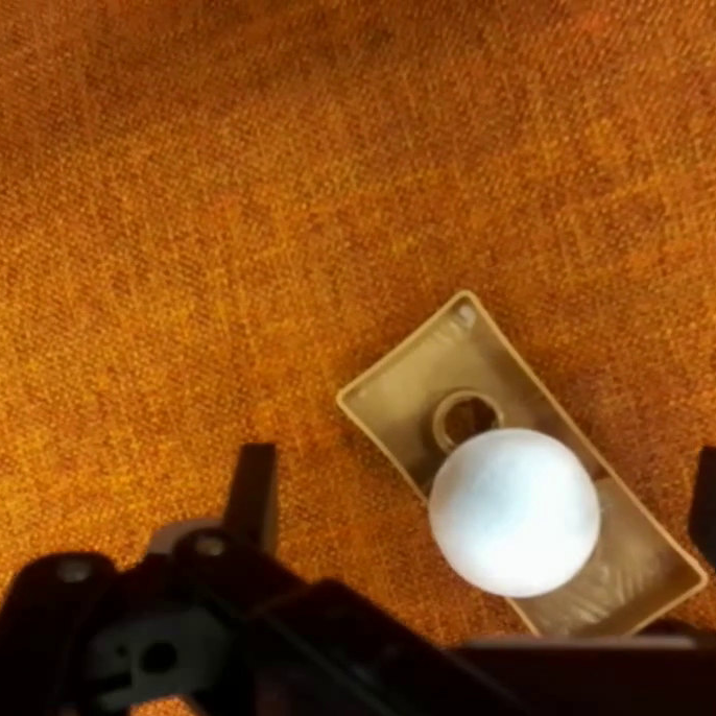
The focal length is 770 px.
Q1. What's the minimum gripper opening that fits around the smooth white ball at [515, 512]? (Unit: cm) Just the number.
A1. 3.6

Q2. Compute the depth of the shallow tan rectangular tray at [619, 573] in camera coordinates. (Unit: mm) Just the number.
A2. 187

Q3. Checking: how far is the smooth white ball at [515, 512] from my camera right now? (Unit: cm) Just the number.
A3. 15.9

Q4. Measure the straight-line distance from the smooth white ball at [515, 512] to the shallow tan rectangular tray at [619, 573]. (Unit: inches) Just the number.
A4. 1.8

